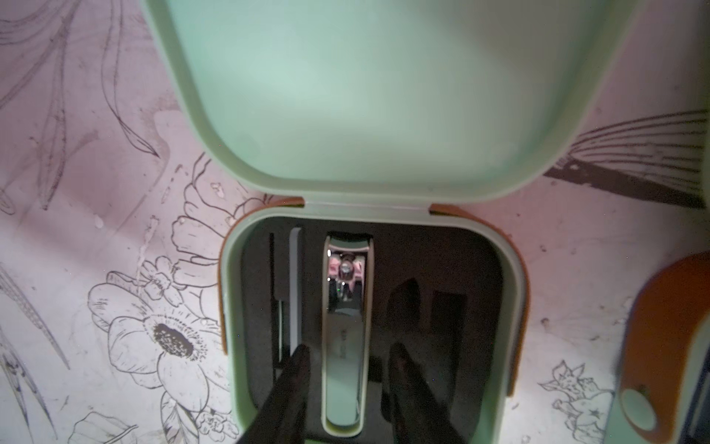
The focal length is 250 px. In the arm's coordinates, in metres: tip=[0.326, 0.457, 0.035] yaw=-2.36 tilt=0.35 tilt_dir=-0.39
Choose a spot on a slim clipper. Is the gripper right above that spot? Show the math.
Slim clipper: pixel (345, 299)
Where the gripper would land: (352, 354)
Gap right in the picture ≈ -0.002 m
Gap up in the picture ≈ 0.022 m
Picture right, in the arm's axes = (cos(yaw), sin(yaw)) = (cos(-2.36), sin(-2.36)) = (-0.710, -0.704)
Picture up, in the arm's axes = (-sin(yaw), cos(yaw)) = (0.704, -0.710)
Move = gap right · picture right + gap up · picture up = -0.002 · (-0.710, -0.704) + 0.022 · (0.704, -0.710) = (0.017, -0.014) m
Goal = tip + move = (0.326, 0.457) + (0.017, -0.014) = (0.343, 0.443) m
Distance to move = √(0.017² + (-0.014)²) = 0.022 m
Lined up (within 0.02 m)? 0.022 ≥ 0.02, so no
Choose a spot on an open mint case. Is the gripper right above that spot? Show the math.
Open mint case: pixel (230, 307)
Where the gripper would land: (352, 354)
Gap right in the picture ≈ -0.047 m
Gap up in the picture ≈ 0.016 m
Picture right, in the arm's axes = (cos(yaw), sin(yaw)) = (cos(-2.36), sin(-2.36)) = (-0.710, -0.704)
Picture up, in the arm's axes = (-sin(yaw), cos(yaw)) = (0.704, -0.710)
Move = gap right · picture right + gap up · picture up = -0.047 · (-0.710, -0.704) + 0.016 · (0.704, -0.710) = (0.045, 0.022) m
Goal = tip + move = (0.326, 0.457) + (0.045, 0.022) = (0.371, 0.479) m
Distance to move = √(0.045² + 0.022²) = 0.050 m
Lined up (within 0.02 m)? 0.050 ≥ 0.02, so no
